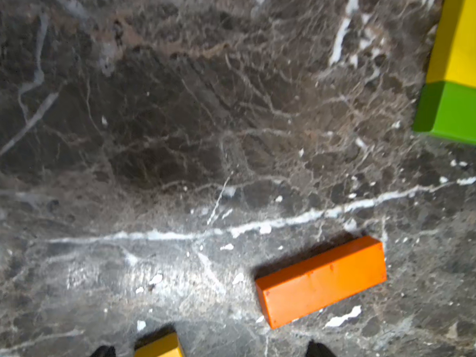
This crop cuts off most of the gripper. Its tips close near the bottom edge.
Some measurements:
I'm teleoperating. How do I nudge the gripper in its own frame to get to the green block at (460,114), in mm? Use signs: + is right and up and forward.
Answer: [163, 58, 116]
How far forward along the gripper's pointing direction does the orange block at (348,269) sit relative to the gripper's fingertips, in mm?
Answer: 80
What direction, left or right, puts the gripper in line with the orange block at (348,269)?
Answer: right
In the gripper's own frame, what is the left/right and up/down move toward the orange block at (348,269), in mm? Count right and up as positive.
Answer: [94, -30]
